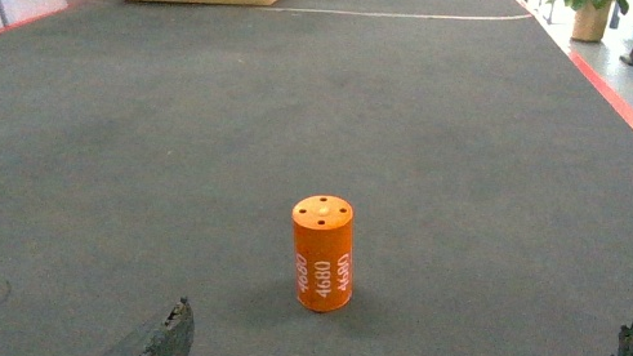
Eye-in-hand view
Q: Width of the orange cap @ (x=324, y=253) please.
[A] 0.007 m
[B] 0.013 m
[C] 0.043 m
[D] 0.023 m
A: C
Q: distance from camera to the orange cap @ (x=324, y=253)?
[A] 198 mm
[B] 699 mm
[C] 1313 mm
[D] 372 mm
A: D
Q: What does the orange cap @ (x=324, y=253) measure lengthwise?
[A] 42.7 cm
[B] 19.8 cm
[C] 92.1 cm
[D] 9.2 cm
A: D
